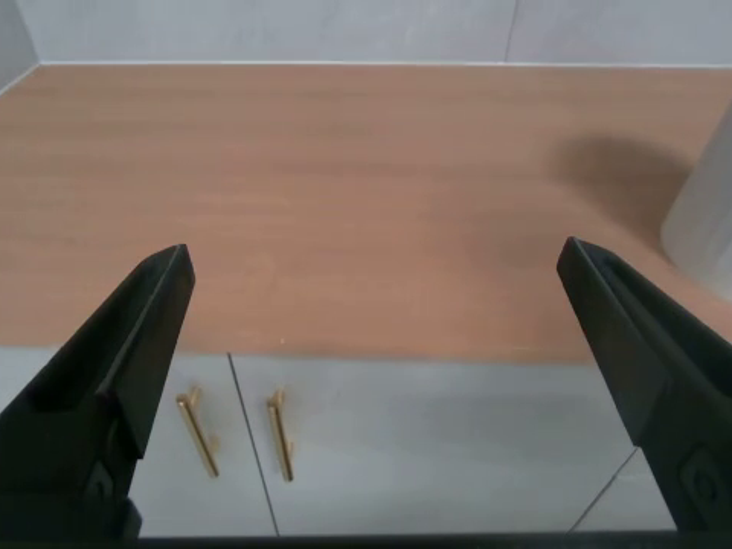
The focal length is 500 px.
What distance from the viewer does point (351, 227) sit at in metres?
0.463

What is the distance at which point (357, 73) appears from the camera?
767 millimetres

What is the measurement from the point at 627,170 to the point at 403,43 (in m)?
0.396

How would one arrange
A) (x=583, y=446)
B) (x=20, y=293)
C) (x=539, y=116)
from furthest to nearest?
(x=539, y=116) → (x=583, y=446) → (x=20, y=293)

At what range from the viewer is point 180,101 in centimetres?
66.7

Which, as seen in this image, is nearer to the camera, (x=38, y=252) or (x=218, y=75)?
(x=38, y=252)

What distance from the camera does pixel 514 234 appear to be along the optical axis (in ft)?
1.535

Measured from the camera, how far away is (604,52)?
30.98 inches

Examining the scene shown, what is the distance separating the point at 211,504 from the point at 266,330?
1.342 feet

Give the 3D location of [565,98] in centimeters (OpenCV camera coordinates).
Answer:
(28.5, -25.4, 72.5)

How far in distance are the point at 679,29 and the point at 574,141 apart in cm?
33.2

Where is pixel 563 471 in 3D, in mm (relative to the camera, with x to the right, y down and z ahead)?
(213, 214, 541)

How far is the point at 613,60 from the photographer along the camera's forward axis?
794 millimetres

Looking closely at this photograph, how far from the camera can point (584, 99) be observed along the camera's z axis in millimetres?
727

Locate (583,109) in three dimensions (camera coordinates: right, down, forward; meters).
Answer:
(0.300, -0.230, 0.698)

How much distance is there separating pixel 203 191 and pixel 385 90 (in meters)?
0.345

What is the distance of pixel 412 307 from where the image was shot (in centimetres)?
39.0

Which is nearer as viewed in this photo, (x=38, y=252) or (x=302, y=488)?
(x=38, y=252)

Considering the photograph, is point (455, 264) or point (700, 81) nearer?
point (455, 264)

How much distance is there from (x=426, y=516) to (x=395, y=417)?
0.280m

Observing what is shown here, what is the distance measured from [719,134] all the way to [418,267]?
254mm

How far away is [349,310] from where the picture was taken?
38.3 centimetres

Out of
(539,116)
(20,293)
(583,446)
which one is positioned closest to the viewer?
(20,293)
